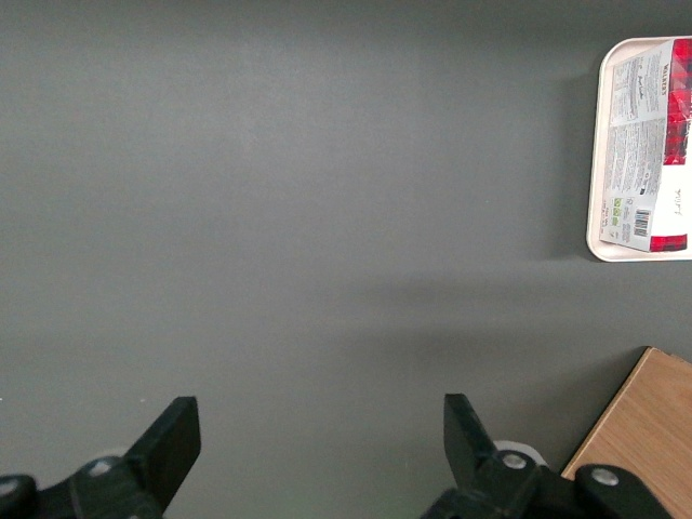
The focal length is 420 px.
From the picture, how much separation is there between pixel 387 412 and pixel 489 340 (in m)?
0.18

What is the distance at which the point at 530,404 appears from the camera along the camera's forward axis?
1.935 ft

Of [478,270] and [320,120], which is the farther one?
[478,270]

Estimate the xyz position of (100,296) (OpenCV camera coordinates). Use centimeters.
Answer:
(-34.1, 4.3, 57.0)

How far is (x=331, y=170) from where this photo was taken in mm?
531

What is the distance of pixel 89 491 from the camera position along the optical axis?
0.311ft

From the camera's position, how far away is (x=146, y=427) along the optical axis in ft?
2.00

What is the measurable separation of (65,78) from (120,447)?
0.51 meters

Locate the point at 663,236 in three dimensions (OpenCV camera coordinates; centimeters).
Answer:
(33.3, -3.1, 44.1)

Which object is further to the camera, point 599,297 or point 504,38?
point 599,297

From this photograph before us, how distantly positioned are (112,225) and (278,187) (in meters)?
0.23

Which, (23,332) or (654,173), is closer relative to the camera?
(654,173)

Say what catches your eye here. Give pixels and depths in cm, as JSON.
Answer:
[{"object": "box", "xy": [647, 141], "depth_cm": 45.1}]

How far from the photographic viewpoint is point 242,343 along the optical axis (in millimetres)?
580

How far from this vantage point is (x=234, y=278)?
1.841 feet

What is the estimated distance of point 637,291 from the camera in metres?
0.56

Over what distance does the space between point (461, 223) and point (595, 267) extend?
190 millimetres

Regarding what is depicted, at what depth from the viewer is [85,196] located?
21.37 inches
